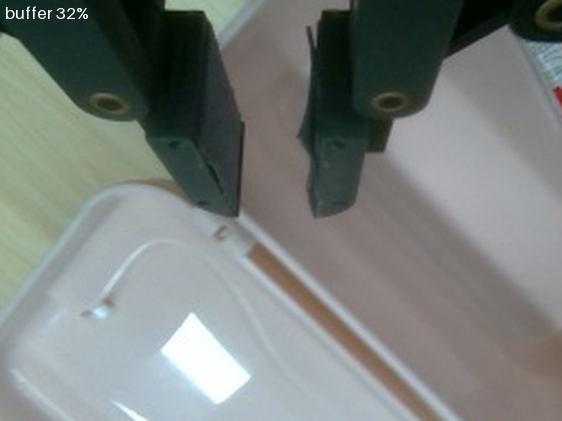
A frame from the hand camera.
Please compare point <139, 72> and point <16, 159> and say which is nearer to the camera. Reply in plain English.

Of point <139, 72> and point <16, 159>, nearest the camera position is point <139, 72>.

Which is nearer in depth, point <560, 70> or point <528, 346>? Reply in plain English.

Of point <528, 346> and point <560, 70>, the one nearer the lens is point <560, 70>.

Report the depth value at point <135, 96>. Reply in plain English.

Point <135, 96> has a depth from the camera of 6.7 centimeters.

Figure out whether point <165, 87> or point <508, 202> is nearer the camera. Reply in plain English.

Depth-wise, of point <508, 202> and point <165, 87>, the nearer is point <165, 87>.

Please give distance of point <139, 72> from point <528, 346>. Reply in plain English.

The real-world distance between point <139, 72> and point <528, 346> is approximately 26.6 centimeters.

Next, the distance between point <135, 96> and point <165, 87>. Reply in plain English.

The distance from point <135, 96> to point <165, 87> is 0.8 centimeters.

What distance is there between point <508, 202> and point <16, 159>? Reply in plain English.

The segment joining point <508, 202> and point <16, 159> has a length of 28.5 centimeters.

